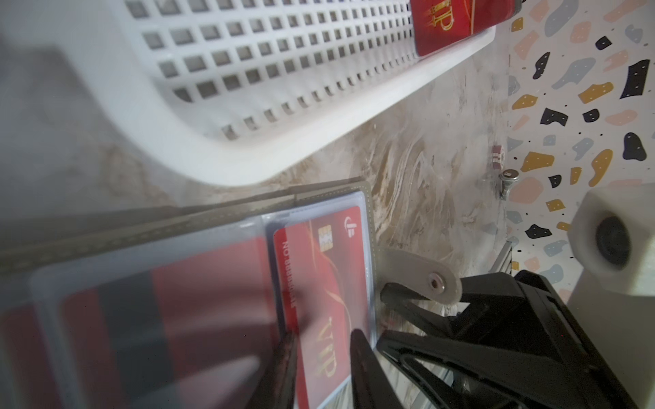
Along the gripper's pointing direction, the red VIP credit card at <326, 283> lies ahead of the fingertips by 2.6cm.
